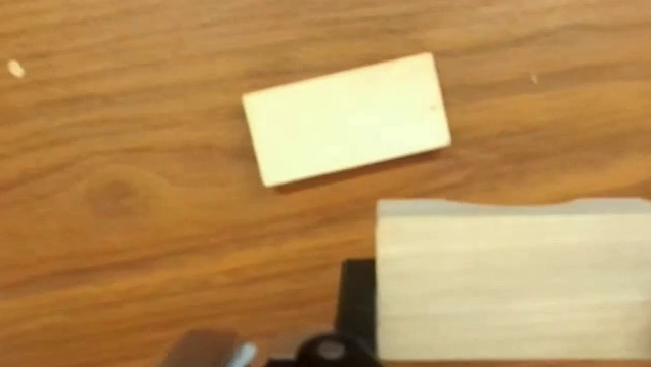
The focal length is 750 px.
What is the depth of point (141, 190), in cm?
24.8
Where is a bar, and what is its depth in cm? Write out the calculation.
Location: (346, 120)
Edge pixels: (252, 142), (443, 98)
Apparent size = sqrt((443 - 252)^2 + (142 - 98)^2) = 196 px
Actual size: about 6.0 cm
Distance from the camera = focal length * actual size / apparent size = 750 * 6.0 / 196 = 23.0 cm
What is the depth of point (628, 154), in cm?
25.3
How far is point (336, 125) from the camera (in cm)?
23.2
